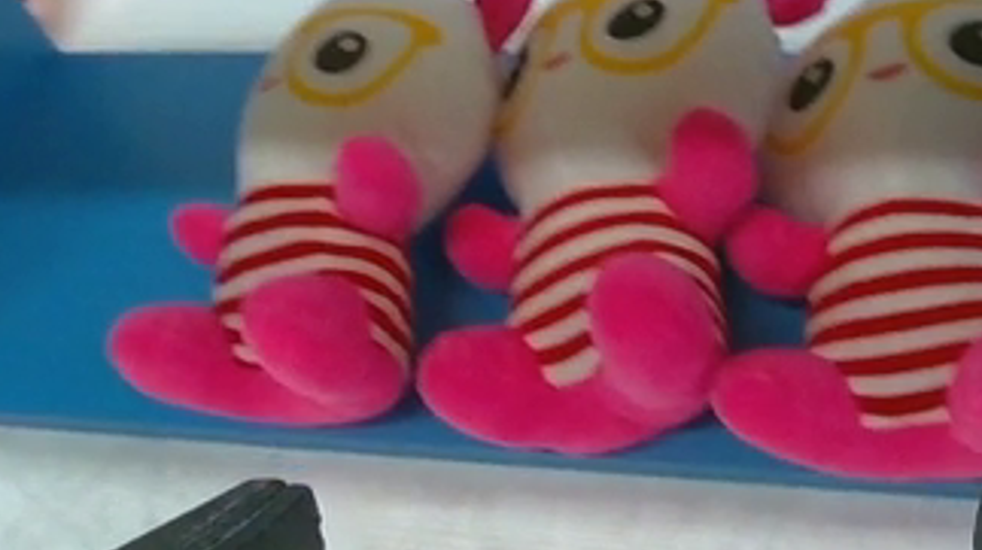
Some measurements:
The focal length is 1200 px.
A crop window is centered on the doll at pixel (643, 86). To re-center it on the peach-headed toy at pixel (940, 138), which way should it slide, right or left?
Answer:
Right.
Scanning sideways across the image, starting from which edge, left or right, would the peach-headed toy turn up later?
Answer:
Left.
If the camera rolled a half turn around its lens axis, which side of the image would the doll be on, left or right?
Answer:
Left.
